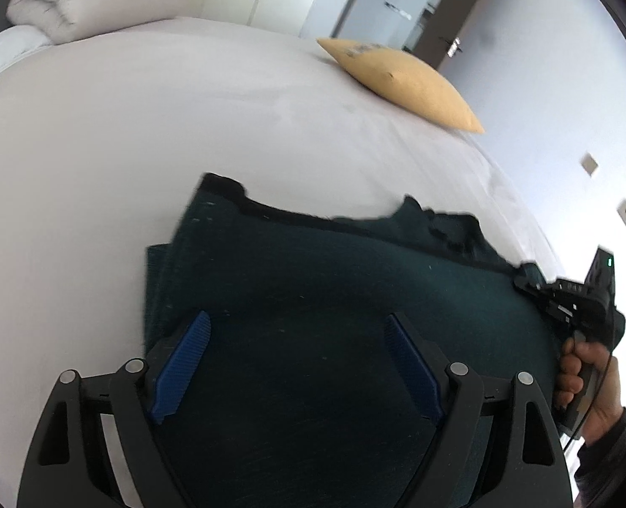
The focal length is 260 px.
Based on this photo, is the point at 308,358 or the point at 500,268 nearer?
the point at 308,358

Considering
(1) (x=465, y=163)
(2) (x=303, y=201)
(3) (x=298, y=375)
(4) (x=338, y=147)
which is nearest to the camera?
(3) (x=298, y=375)

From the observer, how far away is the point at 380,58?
54.7cm

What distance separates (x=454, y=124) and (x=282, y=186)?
2.178 feet

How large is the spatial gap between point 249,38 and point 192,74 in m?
0.583

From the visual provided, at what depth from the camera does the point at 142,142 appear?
215mm

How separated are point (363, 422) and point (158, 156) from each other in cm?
27.3

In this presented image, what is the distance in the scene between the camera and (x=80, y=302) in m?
0.111

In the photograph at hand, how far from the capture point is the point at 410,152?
43.0 cm

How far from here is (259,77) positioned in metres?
0.419

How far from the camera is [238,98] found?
1.093 feet

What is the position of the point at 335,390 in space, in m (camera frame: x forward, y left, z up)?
(0.122, -0.012, -0.071)

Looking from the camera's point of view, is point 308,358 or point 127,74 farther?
point 127,74

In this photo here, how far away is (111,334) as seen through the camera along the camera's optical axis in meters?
0.112

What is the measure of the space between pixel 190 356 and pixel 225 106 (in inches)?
13.27

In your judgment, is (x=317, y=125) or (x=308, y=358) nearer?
(x=308, y=358)

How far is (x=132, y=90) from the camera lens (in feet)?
0.871

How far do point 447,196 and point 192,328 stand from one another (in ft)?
1.342

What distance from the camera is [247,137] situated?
27.8 centimetres

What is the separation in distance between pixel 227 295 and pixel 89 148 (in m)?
0.236

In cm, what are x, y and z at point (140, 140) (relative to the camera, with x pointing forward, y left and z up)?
(21.4, 18.2, 12.0)

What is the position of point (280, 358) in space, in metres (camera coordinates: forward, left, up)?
(0.123, 0.016, -0.053)

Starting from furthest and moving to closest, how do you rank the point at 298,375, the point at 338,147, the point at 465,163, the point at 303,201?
1. the point at 465,163
2. the point at 338,147
3. the point at 303,201
4. the point at 298,375
